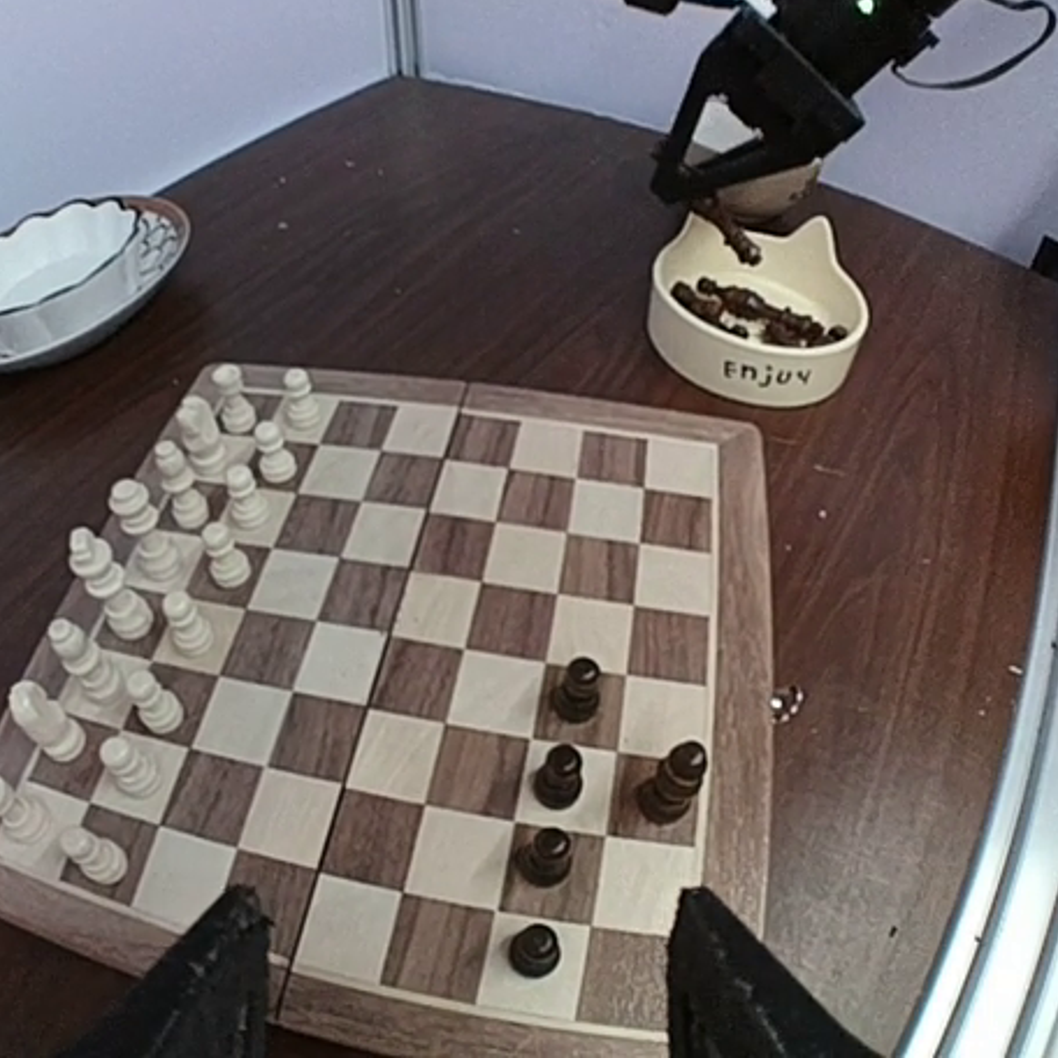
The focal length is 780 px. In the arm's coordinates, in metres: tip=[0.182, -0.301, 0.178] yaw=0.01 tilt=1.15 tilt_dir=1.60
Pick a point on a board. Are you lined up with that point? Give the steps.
Board: at (490, 687)
Spot straight below the gripper: (482, 1023)
Gap right in the image ≈ 0.002 m
Gap up in the image ≈ 0.115 m
Image right, in the arm's axes = (cos(yaw), sin(yaw)) = (cos(0.01), sin(0.01)) = (1.000, 0.010)
Image up, in the arm's axes = (-sin(yaw), cos(yaw)) = (-0.010, 1.000)
Move = gap right · image right + gap up · image up = 0.002 · (1.000, 0.010) + 0.115 · (-0.010, 1.000) = (0.001, 0.115) m
New position = tip + move = (0.182, -0.301) + (0.001, 0.115) = (0.183, -0.186) m
Distance to move = √(0.001² + 0.115²) = 0.115 m
Lined up (within 0.02 m)? 0.115 ≥ 0.02, so no
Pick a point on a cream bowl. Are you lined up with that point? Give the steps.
Cream bowl: at (757, 374)
Spot straight below the gripper: (482, 1023)
Gap right in the image ≈ 0.144 m
Gap up in the image ≈ 0.293 m
Image right, in the arm's axes = (cos(yaw), sin(yaw)) = (cos(0.01), sin(0.01)) = (1.000, 0.010)
Image up, in the arm's axes = (-sin(yaw), cos(yaw)) = (-0.010, 1.000)
Move = gap right · image right + gap up · image up = 0.144 · (1.000, 0.010) + 0.293 · (-0.010, 1.000) = (0.141, 0.294) m
New position = tip + move = (0.182, -0.301) + (0.141, 0.294) = (0.323, -0.007) m
Distance to move = √(0.141² + 0.294²) = 0.326 m
Lined up (within 0.02 m)? 0.326 ≥ 0.02, so no
